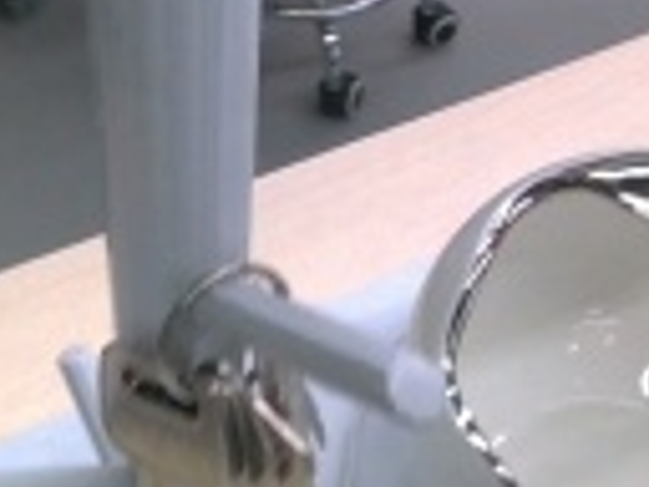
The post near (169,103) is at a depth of 12.7 centimeters.
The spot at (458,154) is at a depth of 47.5 centimeters.
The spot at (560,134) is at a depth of 48.8 centimeters.
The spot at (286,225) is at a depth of 44.1 centimeters.
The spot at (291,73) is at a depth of 151.9 centimeters.
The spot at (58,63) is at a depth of 148.6 centimeters.
